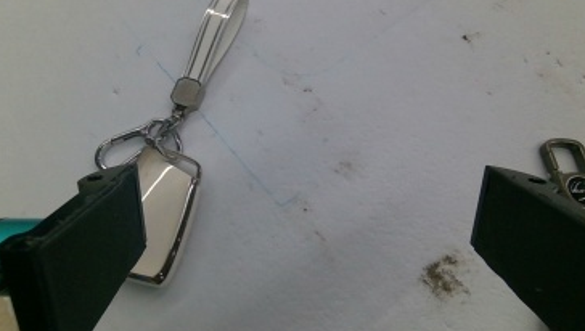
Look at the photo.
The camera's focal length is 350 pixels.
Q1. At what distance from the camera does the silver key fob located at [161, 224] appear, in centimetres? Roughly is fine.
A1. 17 cm.

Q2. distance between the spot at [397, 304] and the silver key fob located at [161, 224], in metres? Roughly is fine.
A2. I get 0.12 m.

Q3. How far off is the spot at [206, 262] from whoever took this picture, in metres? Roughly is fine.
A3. Close to 0.18 m.

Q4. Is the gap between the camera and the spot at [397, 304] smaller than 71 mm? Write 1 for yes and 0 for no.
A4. 0

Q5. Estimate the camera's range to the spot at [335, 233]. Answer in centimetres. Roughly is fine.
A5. Roughly 18 cm from the viewpoint.

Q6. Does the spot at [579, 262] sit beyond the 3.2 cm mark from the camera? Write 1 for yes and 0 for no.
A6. 1

